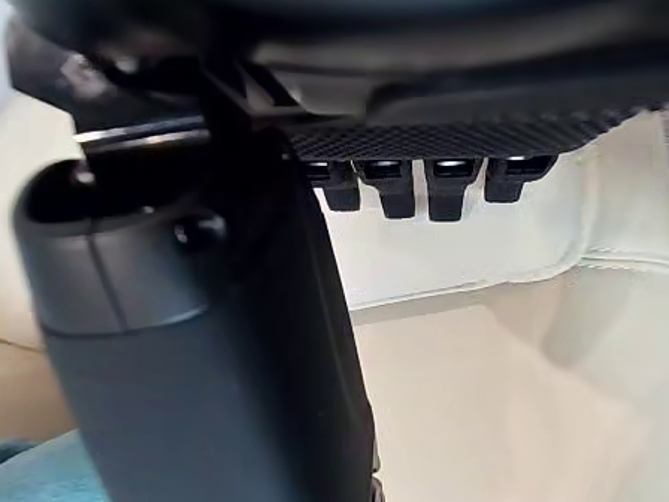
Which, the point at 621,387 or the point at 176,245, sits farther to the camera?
the point at 621,387

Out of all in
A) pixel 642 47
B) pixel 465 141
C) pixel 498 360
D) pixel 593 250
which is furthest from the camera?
pixel 498 360

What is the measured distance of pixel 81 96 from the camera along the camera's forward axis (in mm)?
56

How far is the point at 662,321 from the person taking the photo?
21.5 cm

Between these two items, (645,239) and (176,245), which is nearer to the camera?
(176,245)

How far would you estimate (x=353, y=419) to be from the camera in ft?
0.229

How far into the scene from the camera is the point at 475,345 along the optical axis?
257mm

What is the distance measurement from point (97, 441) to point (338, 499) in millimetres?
31

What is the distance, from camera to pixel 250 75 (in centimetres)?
5.4

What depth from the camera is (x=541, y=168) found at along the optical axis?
103 millimetres

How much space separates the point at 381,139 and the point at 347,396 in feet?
0.134

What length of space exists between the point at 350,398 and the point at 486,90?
48 millimetres

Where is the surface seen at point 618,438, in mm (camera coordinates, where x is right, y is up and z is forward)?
(146, -97, 211)

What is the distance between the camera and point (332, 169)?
10.2 cm

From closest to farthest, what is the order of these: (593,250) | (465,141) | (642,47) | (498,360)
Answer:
(642,47), (465,141), (593,250), (498,360)

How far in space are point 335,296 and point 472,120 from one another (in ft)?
0.113

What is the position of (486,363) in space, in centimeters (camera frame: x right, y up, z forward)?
(9.0, -6.8, 25.6)

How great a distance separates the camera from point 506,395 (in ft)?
0.812

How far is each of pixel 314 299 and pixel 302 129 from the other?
0.025m

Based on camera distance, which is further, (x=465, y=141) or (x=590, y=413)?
(x=590, y=413)

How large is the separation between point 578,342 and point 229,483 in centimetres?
22.5

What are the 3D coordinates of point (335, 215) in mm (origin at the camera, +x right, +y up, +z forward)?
(1, 18, 235)

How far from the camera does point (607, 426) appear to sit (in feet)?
0.702
